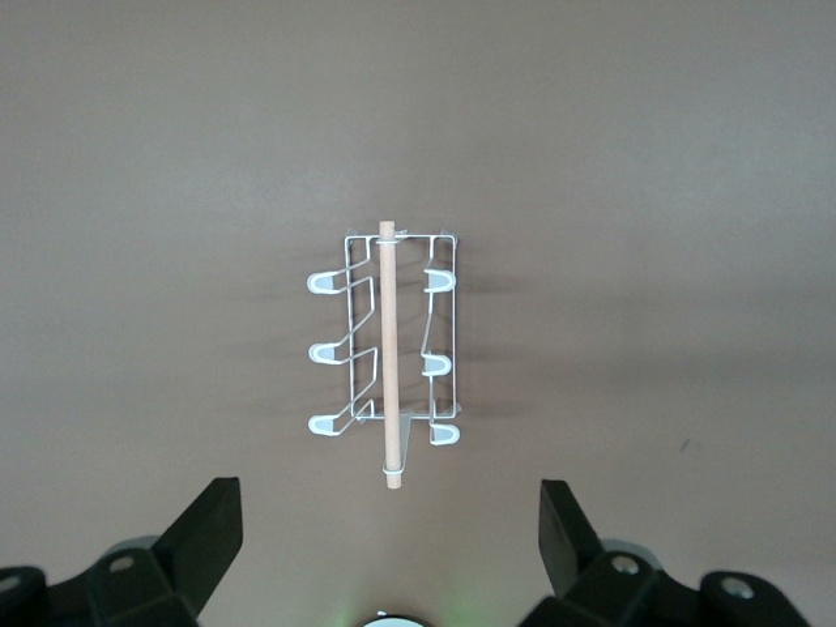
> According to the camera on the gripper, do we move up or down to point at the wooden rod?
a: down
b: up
b: up
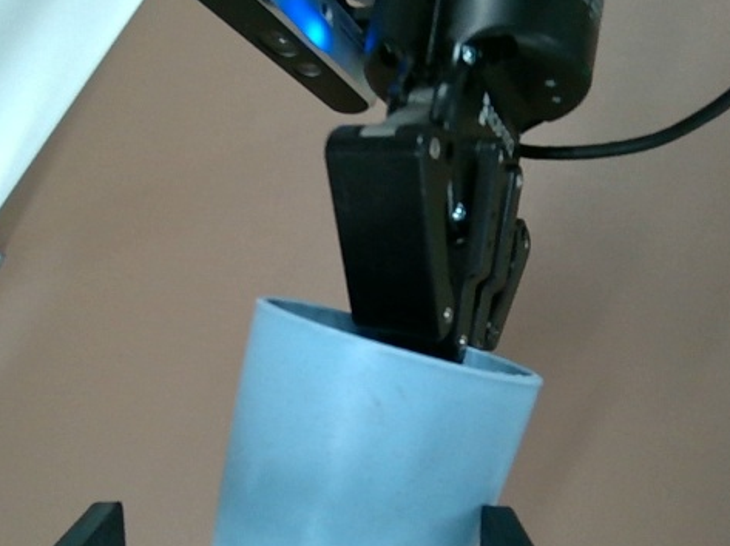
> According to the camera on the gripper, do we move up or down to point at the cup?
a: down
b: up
b: up
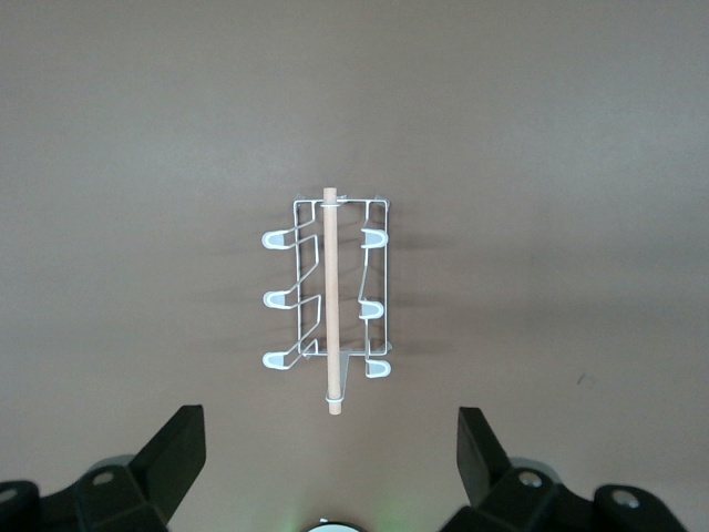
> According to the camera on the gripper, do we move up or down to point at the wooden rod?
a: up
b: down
a: up
